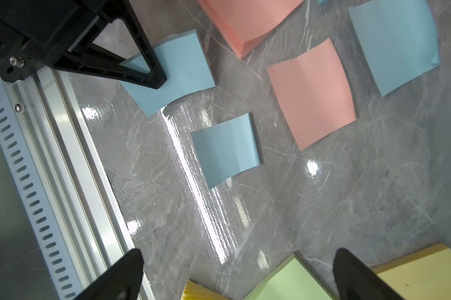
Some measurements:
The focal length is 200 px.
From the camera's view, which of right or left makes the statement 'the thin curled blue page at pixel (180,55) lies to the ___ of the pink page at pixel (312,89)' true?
left

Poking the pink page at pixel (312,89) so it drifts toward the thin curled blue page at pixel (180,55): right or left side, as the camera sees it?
right

